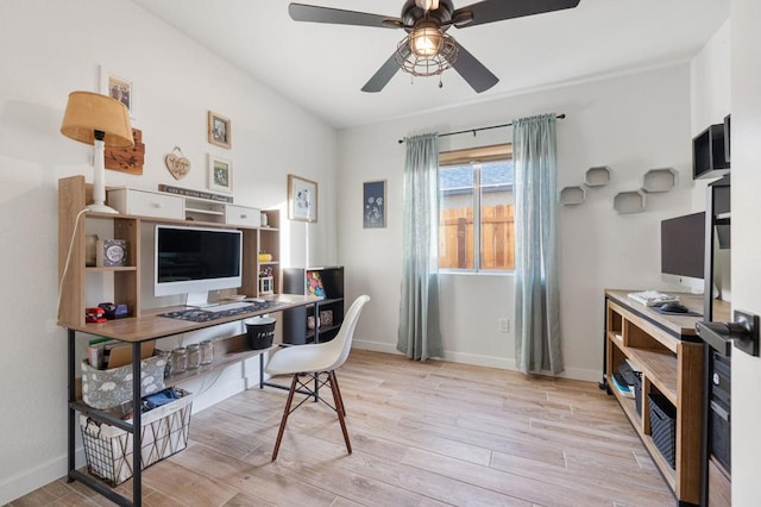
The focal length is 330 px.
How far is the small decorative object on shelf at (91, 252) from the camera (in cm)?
167.4
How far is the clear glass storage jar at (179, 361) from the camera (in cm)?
194.3
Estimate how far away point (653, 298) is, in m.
1.947
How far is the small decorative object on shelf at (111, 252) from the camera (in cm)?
169.0
